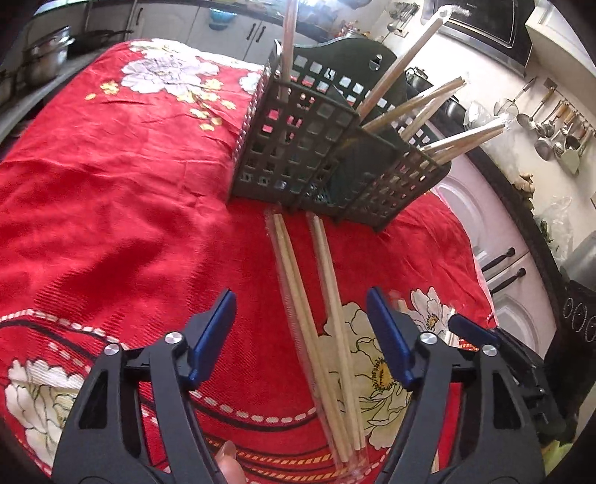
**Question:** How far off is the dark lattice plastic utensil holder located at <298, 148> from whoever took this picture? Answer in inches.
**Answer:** around 6.0 inches

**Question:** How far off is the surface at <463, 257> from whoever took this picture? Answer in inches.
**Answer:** around 13.3 inches

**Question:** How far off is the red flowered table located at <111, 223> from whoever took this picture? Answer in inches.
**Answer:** around 4.4 inches

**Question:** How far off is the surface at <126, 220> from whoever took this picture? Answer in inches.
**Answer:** around 4.7 inches

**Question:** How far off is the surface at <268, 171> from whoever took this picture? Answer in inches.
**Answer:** around 6.5 inches

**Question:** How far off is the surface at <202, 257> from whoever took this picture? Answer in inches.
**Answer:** around 5.4 inches

